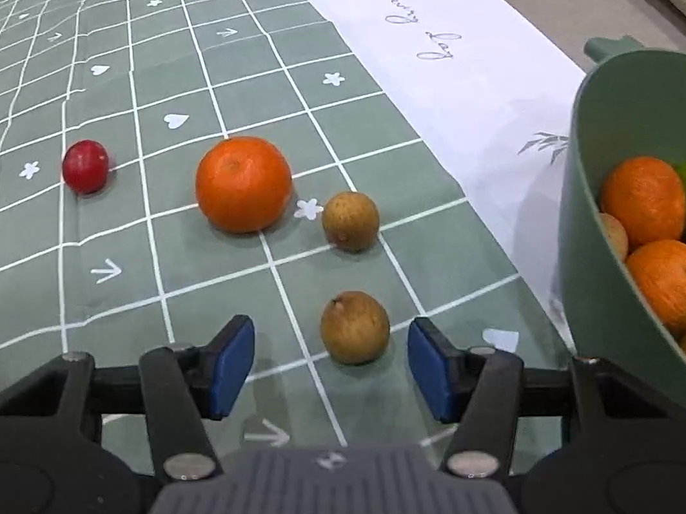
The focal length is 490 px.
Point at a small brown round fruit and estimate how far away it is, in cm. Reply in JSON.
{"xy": [356, 323], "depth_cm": 16.4}
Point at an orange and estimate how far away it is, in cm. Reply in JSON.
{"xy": [244, 183], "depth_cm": 19.4}
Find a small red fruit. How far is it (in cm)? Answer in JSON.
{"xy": [87, 163], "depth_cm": 22.1}
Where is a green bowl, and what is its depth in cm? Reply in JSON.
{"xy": [646, 102], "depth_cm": 18.4}
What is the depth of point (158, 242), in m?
0.21
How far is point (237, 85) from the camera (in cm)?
28.8
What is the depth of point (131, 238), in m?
0.21
